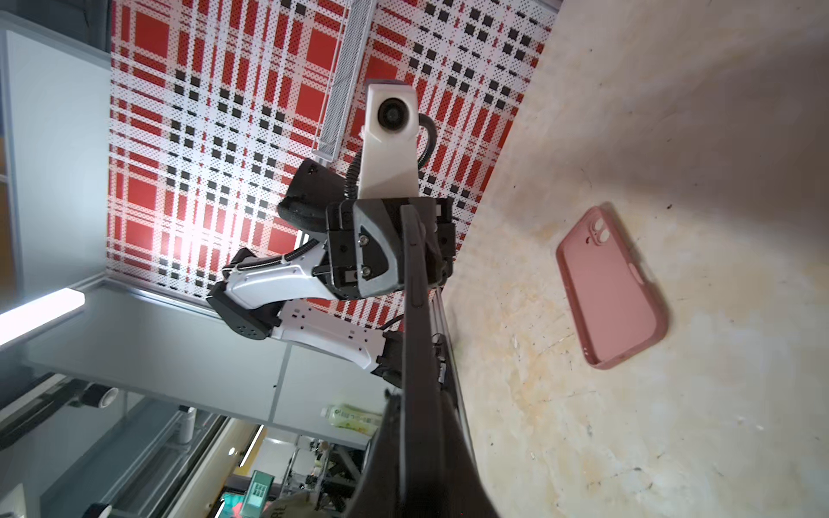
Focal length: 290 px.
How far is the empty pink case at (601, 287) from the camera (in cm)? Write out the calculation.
Actual span ≈ 7.7 cm
Opposite edges: (569, 305), (640, 266)
Apparent span = sqrt((640 - 569)^2 + (305 - 266)^2) = 81 px
Depth = focal length * actual span / apparent span = 290 * 7.7 / 81 = 27.6 cm
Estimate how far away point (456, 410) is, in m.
0.504
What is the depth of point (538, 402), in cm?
31.8
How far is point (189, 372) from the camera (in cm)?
99.6
